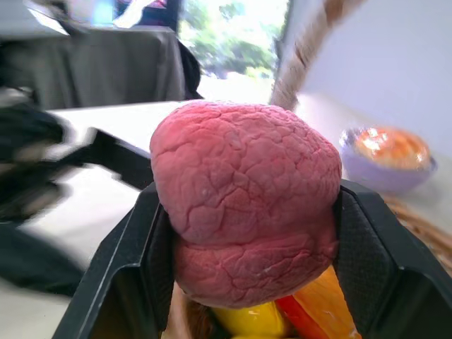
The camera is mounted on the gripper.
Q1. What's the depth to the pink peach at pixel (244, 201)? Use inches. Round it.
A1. Maybe 3 inches.

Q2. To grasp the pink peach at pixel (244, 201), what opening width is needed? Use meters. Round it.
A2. I'd estimate 0.05 meters.

